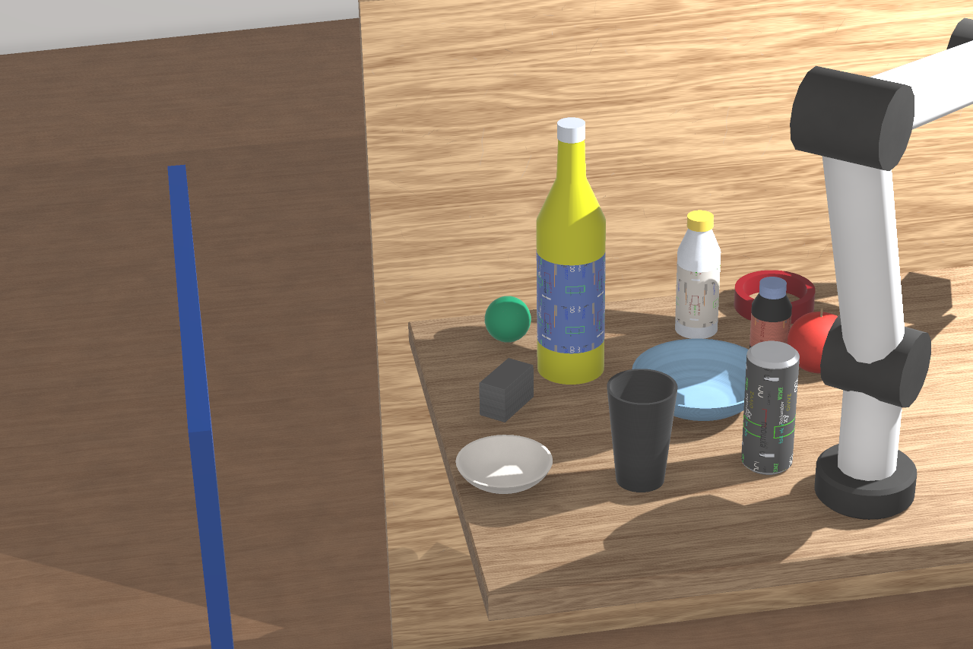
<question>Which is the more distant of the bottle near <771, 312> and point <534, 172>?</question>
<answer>point <534, 172></answer>
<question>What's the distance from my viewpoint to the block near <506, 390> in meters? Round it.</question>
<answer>2.1</answer>
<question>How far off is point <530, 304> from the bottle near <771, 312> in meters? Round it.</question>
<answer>0.5</answer>
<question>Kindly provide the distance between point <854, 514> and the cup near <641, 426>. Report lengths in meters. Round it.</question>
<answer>0.2</answer>
